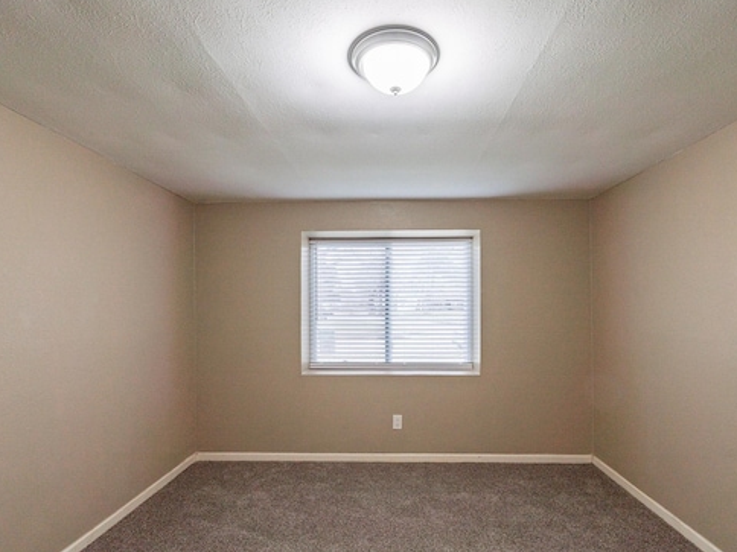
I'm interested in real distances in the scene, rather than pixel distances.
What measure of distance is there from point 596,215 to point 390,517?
280 centimetres

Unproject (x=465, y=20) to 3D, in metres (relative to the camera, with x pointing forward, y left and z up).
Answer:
(1.25, -0.30, 0.78)

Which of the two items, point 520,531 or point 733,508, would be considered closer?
point 733,508

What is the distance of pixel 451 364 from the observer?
353 centimetres

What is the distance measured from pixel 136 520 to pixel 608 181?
12.8ft

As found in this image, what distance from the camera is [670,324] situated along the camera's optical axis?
237cm

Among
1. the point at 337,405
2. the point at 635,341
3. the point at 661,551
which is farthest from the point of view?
the point at 337,405

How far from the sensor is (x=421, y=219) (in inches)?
136

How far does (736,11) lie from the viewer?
3.89 ft

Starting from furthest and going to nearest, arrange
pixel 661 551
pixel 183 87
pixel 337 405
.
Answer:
pixel 337 405, pixel 661 551, pixel 183 87

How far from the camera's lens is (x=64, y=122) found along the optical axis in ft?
6.62

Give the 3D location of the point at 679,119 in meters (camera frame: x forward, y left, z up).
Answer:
(1.89, -1.48, 0.74)

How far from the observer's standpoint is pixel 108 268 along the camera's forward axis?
8.23ft

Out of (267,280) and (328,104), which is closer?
(328,104)

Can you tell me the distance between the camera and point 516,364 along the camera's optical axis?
3.35 metres

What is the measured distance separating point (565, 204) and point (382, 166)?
1772mm

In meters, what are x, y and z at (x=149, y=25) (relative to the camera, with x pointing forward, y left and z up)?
(1.30, 0.68, 0.78)

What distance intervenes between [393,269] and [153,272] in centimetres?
191

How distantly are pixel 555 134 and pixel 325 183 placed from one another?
61.5 inches

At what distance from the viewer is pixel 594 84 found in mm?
1593

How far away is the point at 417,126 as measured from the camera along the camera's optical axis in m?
2.01

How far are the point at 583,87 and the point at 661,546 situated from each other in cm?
240

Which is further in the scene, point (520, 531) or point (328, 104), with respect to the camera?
point (520, 531)
